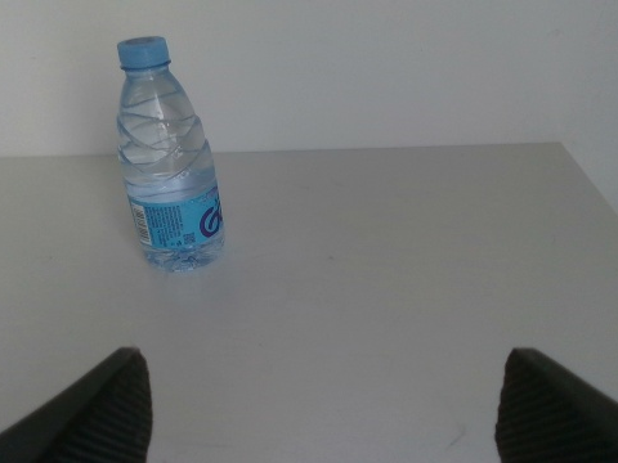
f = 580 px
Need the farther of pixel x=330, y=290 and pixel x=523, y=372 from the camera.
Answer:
pixel x=330, y=290
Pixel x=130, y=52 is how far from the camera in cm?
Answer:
35.5 cm
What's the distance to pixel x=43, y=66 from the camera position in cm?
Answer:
60.6 cm
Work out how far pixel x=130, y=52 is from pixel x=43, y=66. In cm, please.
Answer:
31.1 cm
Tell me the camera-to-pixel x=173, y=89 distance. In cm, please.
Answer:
37.4 cm
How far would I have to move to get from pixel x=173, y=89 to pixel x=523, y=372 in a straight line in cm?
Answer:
31.7 cm
